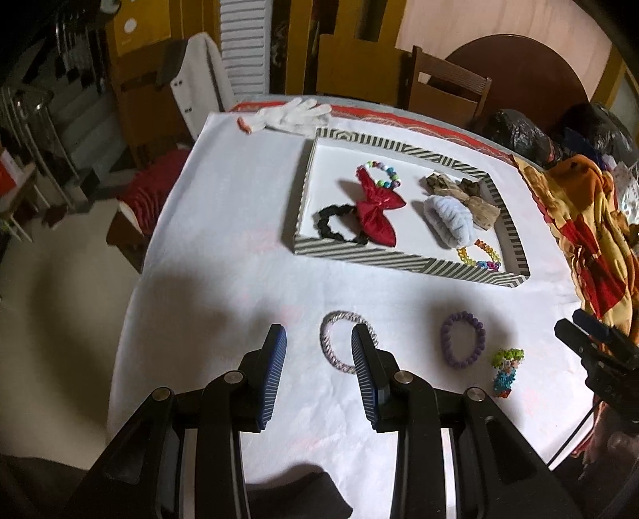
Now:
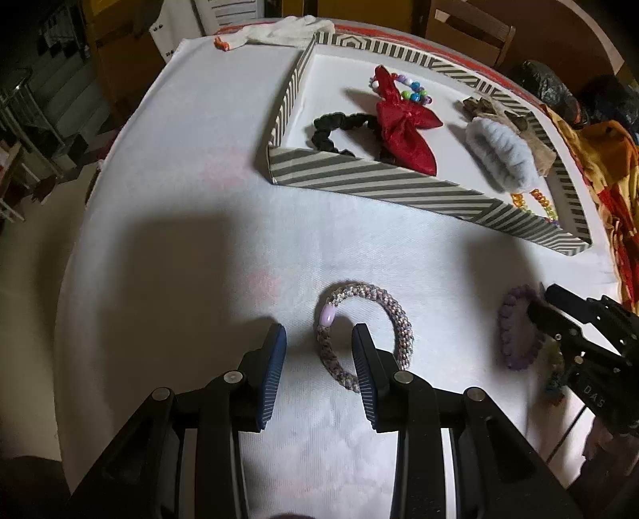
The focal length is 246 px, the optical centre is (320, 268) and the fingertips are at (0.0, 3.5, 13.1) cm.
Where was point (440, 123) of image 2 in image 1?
[404, 203]
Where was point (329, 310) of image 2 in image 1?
[328, 326]
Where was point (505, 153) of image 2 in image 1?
[449, 221]
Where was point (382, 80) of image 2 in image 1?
[362, 179]
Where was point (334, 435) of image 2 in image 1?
[332, 401]
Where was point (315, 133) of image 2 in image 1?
[319, 221]
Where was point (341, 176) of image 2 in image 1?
[335, 251]
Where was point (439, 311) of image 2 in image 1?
[397, 329]
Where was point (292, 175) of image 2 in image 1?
[307, 250]
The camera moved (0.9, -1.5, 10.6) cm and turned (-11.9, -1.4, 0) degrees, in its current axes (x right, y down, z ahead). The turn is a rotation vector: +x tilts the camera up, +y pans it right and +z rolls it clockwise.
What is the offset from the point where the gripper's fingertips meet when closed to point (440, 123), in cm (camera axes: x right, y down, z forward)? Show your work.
In image 1: (404, 203)
Lens distortion: too large to triangulate
Depth by eye ≈ 18.4 cm
Right of the camera ≈ 11.4 cm
Down from the camera ≈ -13.8 cm
From the fingertips = (right, down, depth) - fingertips = (11.4, -13.8, 18.4) - (0.0, 3.5, 13.1) = (11.4, -17.3, 5.3) cm
Is that point where the fingertips would close? no
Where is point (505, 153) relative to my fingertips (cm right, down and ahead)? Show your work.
In image 1: (449, 221)
Lens distortion: too large to triangulate
Depth by eye ≈ 15.3 cm
Right of the camera ≈ 16.4 cm
Down from the camera ≈ -10.2 cm
From the fingertips = (right, down, depth) - fingertips = (16.4, -10.2, 15.3) - (0.0, 3.5, 13.1) = (16.4, -13.7, 2.2) cm
Is that point where the fingertips would close? no
